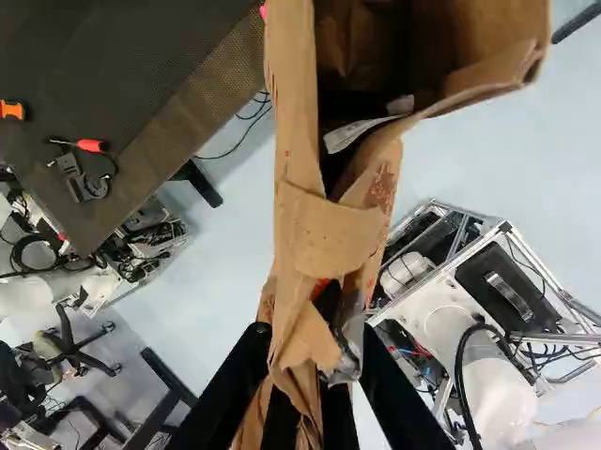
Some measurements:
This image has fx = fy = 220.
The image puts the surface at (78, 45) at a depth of 474 millimetres.
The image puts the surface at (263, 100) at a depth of 1042 millimetres.
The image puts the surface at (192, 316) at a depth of 1466 millimetres.
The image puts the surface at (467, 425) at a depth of 354 millimetres.
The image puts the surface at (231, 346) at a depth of 1483 millimetres.
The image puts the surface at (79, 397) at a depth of 1932 millimetres.
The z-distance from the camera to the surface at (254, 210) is 1199 millimetres.
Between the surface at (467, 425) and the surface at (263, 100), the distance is 1253 millimetres.
